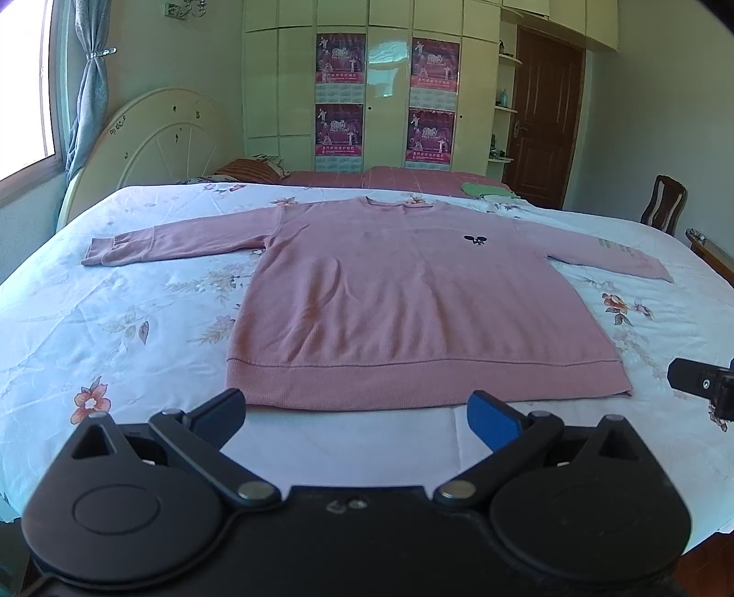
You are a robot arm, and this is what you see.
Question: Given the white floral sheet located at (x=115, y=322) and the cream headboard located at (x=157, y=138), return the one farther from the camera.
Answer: the cream headboard

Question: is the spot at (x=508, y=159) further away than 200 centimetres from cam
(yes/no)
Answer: yes

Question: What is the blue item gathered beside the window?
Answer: A curtain

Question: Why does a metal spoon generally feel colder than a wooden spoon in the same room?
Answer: Metal conducts heat away from the hand more quickly than wood does.

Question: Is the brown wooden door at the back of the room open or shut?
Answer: The brown wooden door is shut.

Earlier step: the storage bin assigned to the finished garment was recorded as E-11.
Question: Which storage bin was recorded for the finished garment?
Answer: Bin E-11

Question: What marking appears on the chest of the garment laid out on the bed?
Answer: There is a small dark emblem on the chest.

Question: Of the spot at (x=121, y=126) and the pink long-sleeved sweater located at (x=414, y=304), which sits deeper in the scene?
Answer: the spot at (x=121, y=126)

